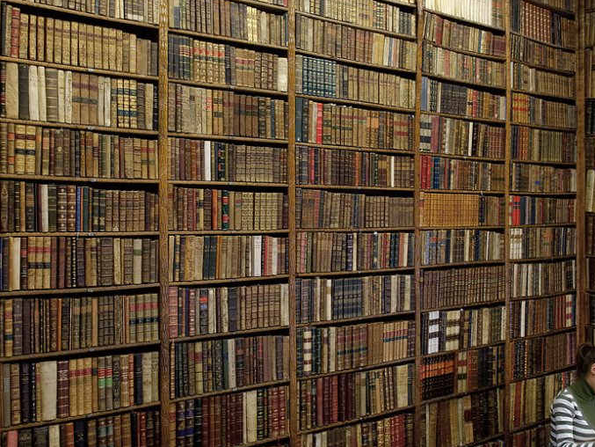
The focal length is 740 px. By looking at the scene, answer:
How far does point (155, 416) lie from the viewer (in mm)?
3182

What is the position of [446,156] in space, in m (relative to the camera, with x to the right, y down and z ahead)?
(0.86, -0.39, 4.27)

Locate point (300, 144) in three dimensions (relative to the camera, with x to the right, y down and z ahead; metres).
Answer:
(0.01, -0.38, 3.61)

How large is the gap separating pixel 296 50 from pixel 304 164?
1.83 ft

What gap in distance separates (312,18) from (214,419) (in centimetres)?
197

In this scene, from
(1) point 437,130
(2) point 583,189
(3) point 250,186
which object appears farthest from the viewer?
(2) point 583,189

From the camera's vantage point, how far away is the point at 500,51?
4.54 metres

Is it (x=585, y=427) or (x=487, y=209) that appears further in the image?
(x=487, y=209)

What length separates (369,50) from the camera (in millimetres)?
3908

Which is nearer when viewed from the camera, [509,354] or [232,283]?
[232,283]

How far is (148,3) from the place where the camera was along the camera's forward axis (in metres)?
3.18

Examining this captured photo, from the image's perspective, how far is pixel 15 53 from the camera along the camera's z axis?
2.85m

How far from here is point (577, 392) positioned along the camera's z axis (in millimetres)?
3318

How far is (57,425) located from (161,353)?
0.50 metres

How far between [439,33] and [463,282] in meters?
1.44

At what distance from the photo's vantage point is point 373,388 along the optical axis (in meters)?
3.92

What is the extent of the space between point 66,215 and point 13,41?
0.70 metres

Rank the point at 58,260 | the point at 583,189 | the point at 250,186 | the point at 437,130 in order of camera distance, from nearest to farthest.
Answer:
the point at 58,260 → the point at 250,186 → the point at 437,130 → the point at 583,189

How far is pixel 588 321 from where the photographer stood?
5029 mm

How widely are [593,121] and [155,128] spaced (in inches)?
124

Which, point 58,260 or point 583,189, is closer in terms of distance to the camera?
point 58,260

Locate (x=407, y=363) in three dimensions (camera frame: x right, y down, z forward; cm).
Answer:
(60, 77, 409)

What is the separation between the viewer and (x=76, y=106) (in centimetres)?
299
